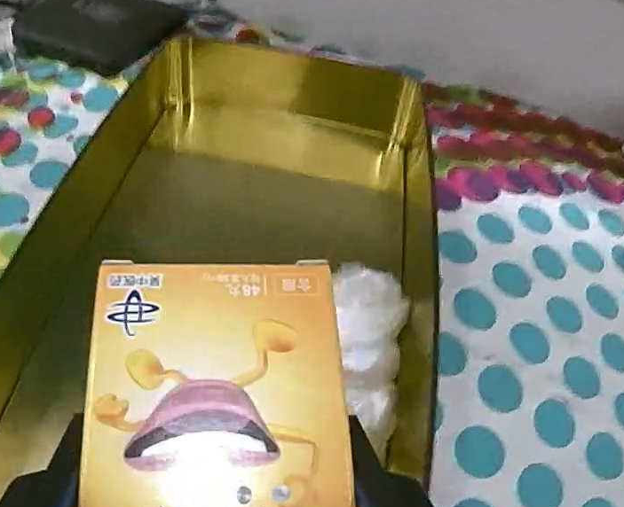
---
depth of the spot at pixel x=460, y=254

11.5 inches

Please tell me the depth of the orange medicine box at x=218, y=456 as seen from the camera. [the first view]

3.6 inches

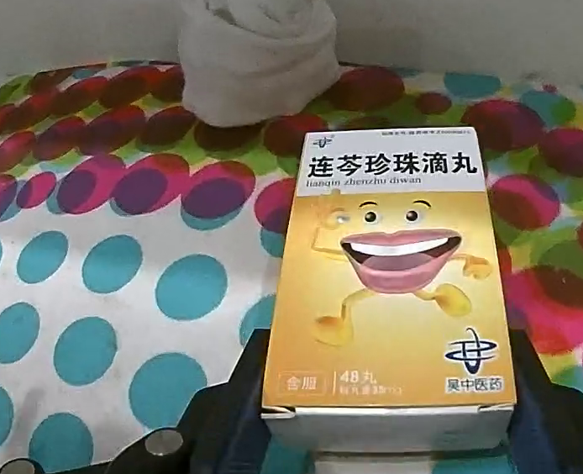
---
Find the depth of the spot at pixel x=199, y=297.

6.3 inches

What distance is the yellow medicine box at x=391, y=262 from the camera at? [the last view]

4.5 inches

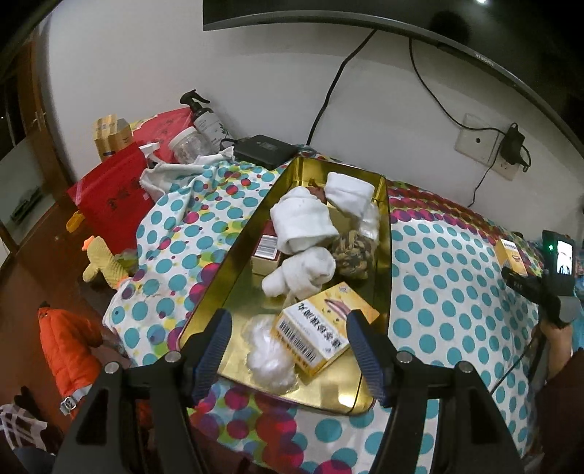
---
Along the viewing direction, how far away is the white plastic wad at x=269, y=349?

6.5 inches

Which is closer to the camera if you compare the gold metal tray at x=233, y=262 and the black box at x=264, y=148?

the gold metal tray

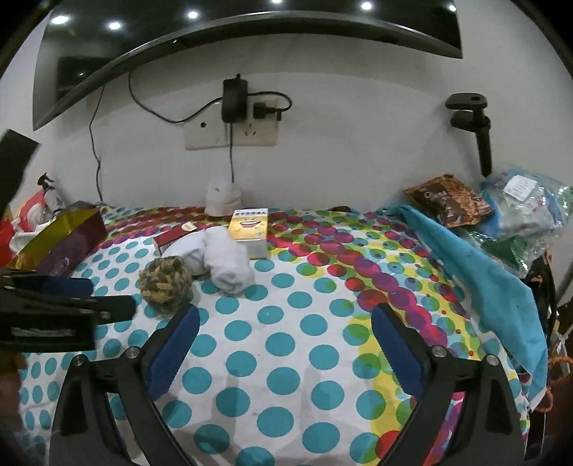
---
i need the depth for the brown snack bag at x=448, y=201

10.9 inches

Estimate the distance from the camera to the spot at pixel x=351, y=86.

11.0 inches

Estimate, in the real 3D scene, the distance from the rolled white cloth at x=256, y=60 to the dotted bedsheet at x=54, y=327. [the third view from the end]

4.6 inches

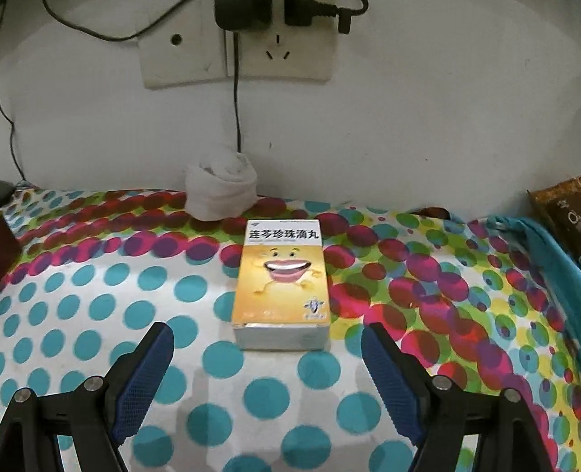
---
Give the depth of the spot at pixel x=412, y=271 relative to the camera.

7.9 inches

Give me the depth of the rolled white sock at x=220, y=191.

8.5 inches

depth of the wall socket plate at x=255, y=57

7.4 inches

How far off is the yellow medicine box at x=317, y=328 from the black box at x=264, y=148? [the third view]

15.4 inches

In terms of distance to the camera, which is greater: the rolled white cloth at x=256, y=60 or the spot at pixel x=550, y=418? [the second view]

the rolled white cloth at x=256, y=60

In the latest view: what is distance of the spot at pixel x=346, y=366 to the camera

5.6 inches

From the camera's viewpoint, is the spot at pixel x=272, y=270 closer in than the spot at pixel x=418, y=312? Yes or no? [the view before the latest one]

no

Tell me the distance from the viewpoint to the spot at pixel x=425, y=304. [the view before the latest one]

7.8 inches

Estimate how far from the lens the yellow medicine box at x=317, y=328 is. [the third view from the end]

6.1 inches

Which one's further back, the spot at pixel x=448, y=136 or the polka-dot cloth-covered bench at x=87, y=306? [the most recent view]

the spot at pixel x=448, y=136

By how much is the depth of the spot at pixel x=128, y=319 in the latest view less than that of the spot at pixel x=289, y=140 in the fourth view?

7.1 inches

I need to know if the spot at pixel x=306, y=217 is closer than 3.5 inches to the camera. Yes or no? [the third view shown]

no

